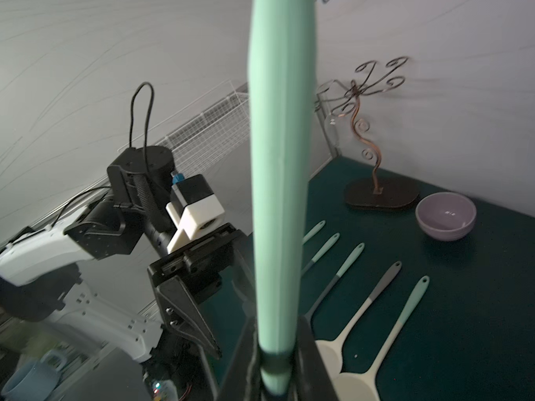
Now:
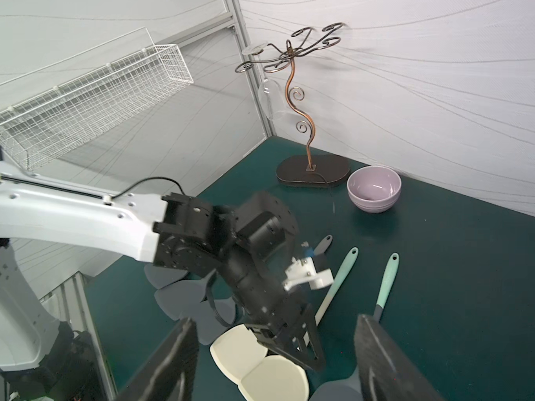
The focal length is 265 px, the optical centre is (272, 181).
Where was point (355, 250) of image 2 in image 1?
[426, 278]
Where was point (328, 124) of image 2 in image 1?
[395, 148]
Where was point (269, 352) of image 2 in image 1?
[343, 369]
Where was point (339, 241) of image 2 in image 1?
[409, 268]
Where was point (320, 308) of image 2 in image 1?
[390, 332]
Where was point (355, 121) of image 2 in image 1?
[424, 146]
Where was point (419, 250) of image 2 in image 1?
[498, 282]
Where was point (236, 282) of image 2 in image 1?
moved
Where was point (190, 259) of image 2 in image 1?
moved
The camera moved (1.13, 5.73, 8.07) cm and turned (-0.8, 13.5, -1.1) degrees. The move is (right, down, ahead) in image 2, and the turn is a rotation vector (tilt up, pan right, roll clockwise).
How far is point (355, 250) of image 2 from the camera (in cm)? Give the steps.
Same point in image 1: (426, 278)
Lens distortion: small, but non-square pixels can throw off triangulation
Depth: about 55.9 cm
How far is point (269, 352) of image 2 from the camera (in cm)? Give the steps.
Same point in image 1: (343, 369)
Lens distortion: small, but non-square pixels can throw off triangulation
Depth: about 45.7 cm
